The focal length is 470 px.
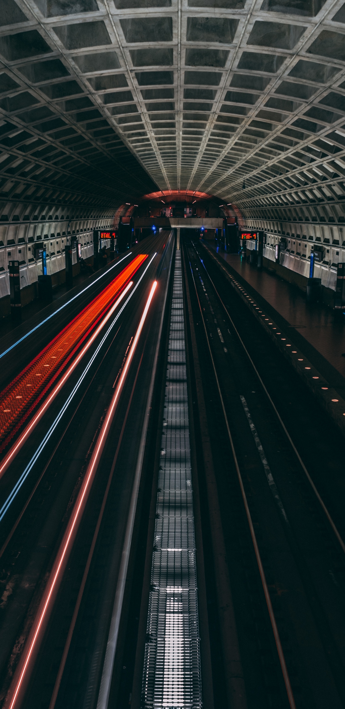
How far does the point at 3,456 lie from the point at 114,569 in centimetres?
499

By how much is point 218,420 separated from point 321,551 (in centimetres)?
619

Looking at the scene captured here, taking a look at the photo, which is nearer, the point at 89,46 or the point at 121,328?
the point at 89,46

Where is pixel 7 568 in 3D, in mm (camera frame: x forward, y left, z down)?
(8586, 3029, 3934)

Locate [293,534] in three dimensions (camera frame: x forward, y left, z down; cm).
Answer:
(969, -251, 372)

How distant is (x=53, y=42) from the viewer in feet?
35.7

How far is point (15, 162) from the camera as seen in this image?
21312 millimetres

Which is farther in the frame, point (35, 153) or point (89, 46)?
point (35, 153)

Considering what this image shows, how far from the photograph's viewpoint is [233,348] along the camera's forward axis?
901 inches

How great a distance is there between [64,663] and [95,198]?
45743 mm

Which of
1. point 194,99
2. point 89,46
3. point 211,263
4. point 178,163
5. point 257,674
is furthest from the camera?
point 211,263

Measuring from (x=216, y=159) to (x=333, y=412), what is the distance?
2352 centimetres

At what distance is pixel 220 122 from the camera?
65.7 feet

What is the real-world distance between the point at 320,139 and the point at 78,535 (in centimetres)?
1650

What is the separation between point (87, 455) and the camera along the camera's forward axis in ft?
40.2

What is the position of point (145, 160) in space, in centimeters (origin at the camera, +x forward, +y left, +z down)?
(3312, 192, -1372)

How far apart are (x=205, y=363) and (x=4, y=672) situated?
15072mm

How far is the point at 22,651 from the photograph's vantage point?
23.0 feet

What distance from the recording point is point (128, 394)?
1614 centimetres

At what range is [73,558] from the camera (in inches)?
347

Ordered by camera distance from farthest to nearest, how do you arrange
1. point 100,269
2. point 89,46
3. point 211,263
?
point 211,263
point 100,269
point 89,46

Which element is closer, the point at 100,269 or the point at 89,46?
the point at 89,46

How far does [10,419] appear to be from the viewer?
14.1 m
